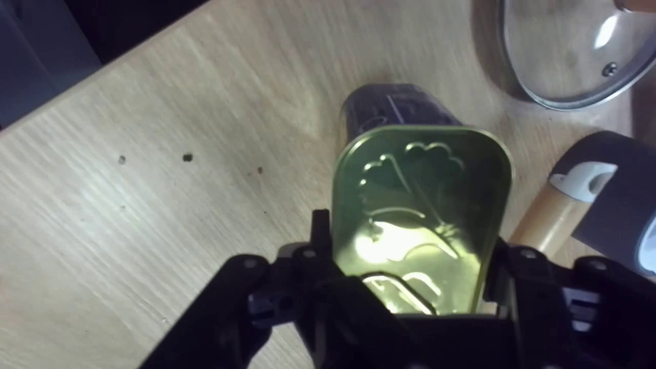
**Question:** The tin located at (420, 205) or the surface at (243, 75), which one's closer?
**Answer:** The tin located at (420, 205)

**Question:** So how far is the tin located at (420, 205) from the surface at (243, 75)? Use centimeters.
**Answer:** Around 13.1 centimeters

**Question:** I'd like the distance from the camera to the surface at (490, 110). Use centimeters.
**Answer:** Around 27.4 centimeters

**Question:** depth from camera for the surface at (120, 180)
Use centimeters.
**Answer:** Around 21.2 centimeters

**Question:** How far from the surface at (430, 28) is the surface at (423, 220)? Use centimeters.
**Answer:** Around 15.2 centimeters

